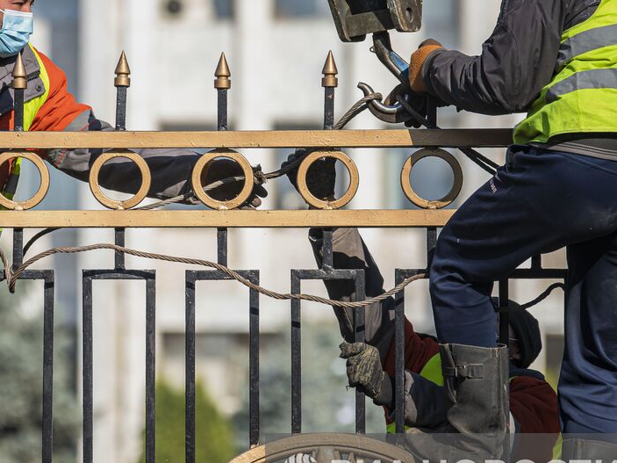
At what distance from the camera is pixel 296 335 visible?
917 centimetres

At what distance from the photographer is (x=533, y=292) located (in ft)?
121

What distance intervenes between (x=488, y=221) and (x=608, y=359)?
54 centimetres

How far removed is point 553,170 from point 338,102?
104ft

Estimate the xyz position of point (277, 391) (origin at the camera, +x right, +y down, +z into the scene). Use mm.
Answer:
(-355, 1848, 35316)

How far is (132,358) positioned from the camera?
132 ft

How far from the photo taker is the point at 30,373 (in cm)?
3652

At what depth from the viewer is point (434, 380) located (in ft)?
32.1

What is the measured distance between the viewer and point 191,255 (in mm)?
37672

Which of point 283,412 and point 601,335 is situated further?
point 283,412

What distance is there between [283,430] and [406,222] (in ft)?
85.4

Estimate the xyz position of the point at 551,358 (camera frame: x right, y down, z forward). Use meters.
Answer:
(3.01, 1.56, 37.83)

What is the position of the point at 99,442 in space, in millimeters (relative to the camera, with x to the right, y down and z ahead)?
(-2757, 2780, 40254)

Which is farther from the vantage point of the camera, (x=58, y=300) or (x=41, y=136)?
(x=58, y=300)

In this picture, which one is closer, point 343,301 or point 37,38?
point 343,301

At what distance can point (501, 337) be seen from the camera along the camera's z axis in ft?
30.8

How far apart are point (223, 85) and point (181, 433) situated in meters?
25.3

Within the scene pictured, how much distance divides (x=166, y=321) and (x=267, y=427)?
5306mm

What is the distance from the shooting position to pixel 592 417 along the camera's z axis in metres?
8.65

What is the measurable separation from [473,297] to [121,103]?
1.33 metres

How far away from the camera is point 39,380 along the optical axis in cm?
3690
